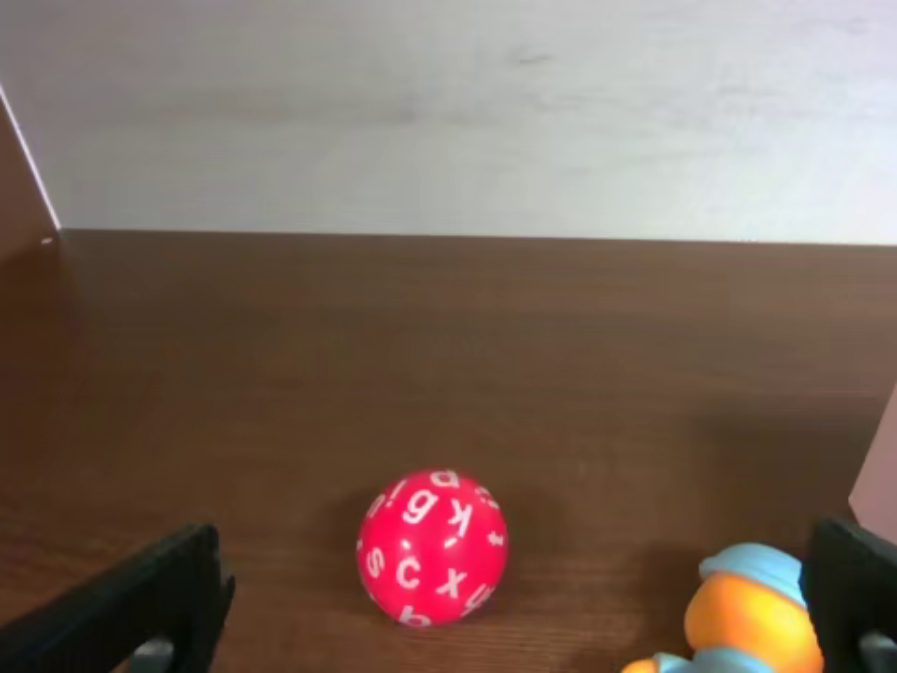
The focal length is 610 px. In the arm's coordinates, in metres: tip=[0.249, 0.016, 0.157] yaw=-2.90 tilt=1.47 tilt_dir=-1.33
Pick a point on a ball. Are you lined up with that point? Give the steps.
Ball: pixel (434, 529)
Going straight down, the gripper lands: below the image
Gap right in the image ≈ -0.034 m
Gap up in the image ≈ 0.100 m
Image right, in the arm's axes = (cos(yaw), sin(yaw)) = (cos(-2.90), sin(-2.90)) = (-0.971, -0.239)
Image up, in the arm's axes = (-sin(yaw), cos(yaw)) = (0.239, -0.971)
Move = gap right × image right + gap up × image up = -0.034 × (-0.971, -0.239) + 0.100 × (0.239, -0.971) = (0.057, -0.089) m
Goal = tip + move = (0.249, 0.016) + (0.057, -0.089) = (0.306, -0.073) m
Length of the move = √(0.057² + (-0.089)²) = 0.106 m
Lined up (within 0.02 m)? 0.106 ≥ 0.02, so no
